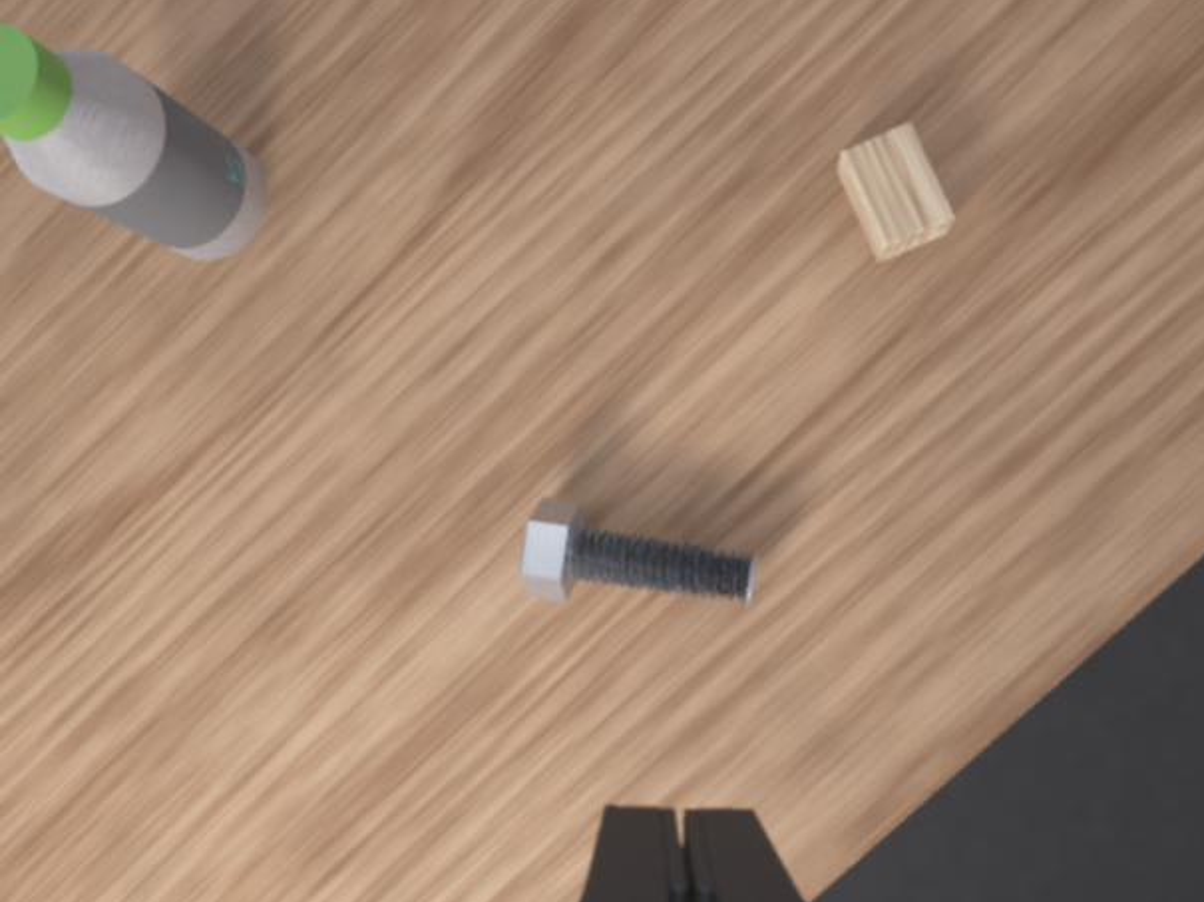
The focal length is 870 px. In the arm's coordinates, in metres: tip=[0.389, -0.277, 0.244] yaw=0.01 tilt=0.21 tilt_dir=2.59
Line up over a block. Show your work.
Block: at (894, 192)
Where the gripper would land: (735, 653)
Gap right in the picture ≈ 0.051 m
Gap up in the picture ≈ 0.161 m
Picture right, in the arm's axes = (cos(yaw), sin(yaw)) = (cos(0.01), sin(0.01)) = (1.000, 0.010)
Picture up, in the arm's axes = (-sin(yaw), cos(yaw)) = (-0.010, 1.000)
Move = gap right · picture right + gap up · picture up = 0.051 · (1.000, 0.010) + 0.161 · (-0.010, 1.000) = (0.049, 0.162) m
Target = tip + move = (0.389, -0.277) + (0.049, 0.162) = (0.438, -0.115) m
Distance to move = √(0.049² + 0.162²) = 0.169 m
Already lined up (within 0.02 m)? 0.169 ≥ 0.02, so no
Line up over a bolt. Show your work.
Bolt: at (621, 558)
Where the gripper would land: (735, 653)
Gap right in the picture ≈ -0.039 m
Gap up in the picture ≈ 0.033 m
Picture right, in the arm's axes = (cos(yaw), sin(yaw)) = (cos(0.01), sin(0.01)) = (1.000, 0.010)
Picture up, in the arm's axes = (-sin(yaw), cos(yaw)) = (-0.010, 1.000)
Move = gap right · picture right + gap up · picture up = -0.039 · (1.000, 0.010) + 0.033 · (-0.010, 1.000) = (-0.039, 0.033) m
Target = tip + move = (0.389, -0.277) + (-0.039, 0.033) = (0.350, -0.244) m
Distance to move = √((-0.039)² + 0.033²) = 0.051 m
Already lined up (within 0.02 m)? 0.051 ≥ 0.02, so no
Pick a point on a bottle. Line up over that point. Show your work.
Bottle: at (126, 150)
Where the gripper would land: (735, 653)
Gap right in the picture ≈ -0.197 m
Gap up in the picture ≈ 0.160 m
Picture right, in the arm's axes = (cos(yaw), sin(yaw)) = (cos(0.01), sin(0.01)) = (1.000, 0.010)
Picture up, in the arm's axes = (-sin(yaw), cos(yaw)) = (-0.010, 1.000)
Move = gap right · picture right + gap up · picture up = -0.197 · (1.000, 0.010) + 0.160 · (-0.010, 1.000) = (-0.199, 0.158) m
Target = tip + move = (0.389, -0.277) + (-0.199, 0.158) = (0.190, -0.119) m
Distance to move = √((-0.199)² + 0.158²) = 0.254 m
Already lined up (within 0.02 m)? 0.254 ≥ 0.02, so no
